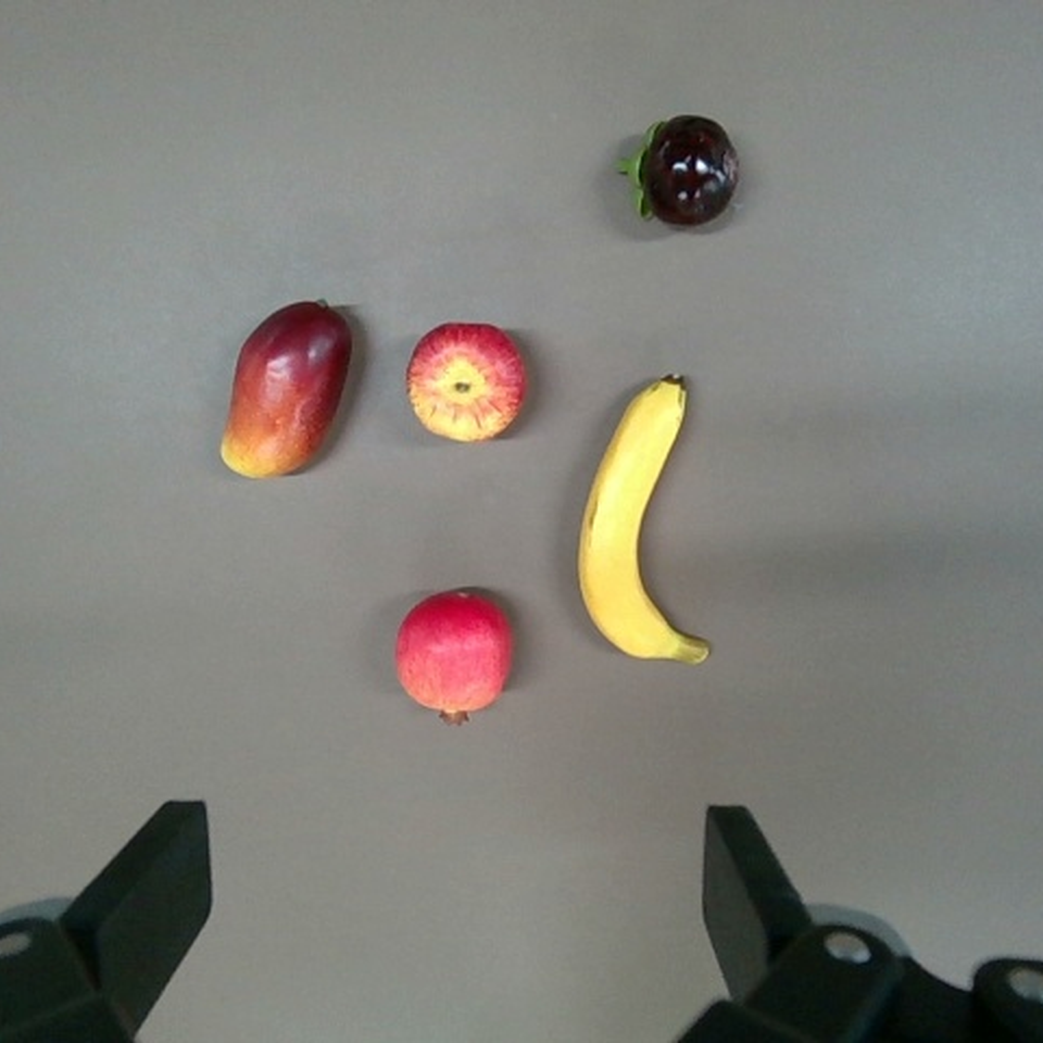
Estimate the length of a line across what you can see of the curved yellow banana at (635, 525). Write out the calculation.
Physical span ≈ 16.2 cm
Edges: (625, 413), (648, 657)
Span in the image = √((648 - 625)² + (657 - 413)²) = 245 px
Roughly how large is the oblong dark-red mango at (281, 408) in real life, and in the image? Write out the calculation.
Physical span ≈ 11.4 cm
Edges: (265, 477), (308, 302)
Span in the image = √((308 - 265)² + (477 - 302)²) = 180 px
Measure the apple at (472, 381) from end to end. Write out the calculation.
Physical span ≈ 7.1 cm
Edges: (407, 381), (526, 381)
Span in the image = 526 - 407 = 119 px
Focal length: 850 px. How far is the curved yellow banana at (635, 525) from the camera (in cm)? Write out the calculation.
Depth = focal length · physical span / span in the image = 850 · 16.2 / 245 = 56.2 cm
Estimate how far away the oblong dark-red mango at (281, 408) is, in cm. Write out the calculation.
Depth = focal length · physical span / span in the image = 850 · 11.4 / 180 = 53.8 cm
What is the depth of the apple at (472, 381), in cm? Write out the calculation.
Depth = focal length · physical span / span in the image = 850 · 7.1 / 119 = 50.7 cm
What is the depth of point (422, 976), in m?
0.651
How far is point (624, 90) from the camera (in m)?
0.521
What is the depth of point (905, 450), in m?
0.548
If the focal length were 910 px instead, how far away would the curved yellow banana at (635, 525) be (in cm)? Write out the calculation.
Depth = focal length · physical span / span in the image = 910 · 16.2 / 245 = 60.2 cm
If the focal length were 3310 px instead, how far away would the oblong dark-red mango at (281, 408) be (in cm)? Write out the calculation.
Depth = focal length · physical span / span in the image = 3310 · 11.4 / 180 = 209.6 cm
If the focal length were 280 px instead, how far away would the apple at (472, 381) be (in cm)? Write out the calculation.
Depth = focal length · physical span / span in the image = 280 · 7.1 / 119 = 16.7 cm
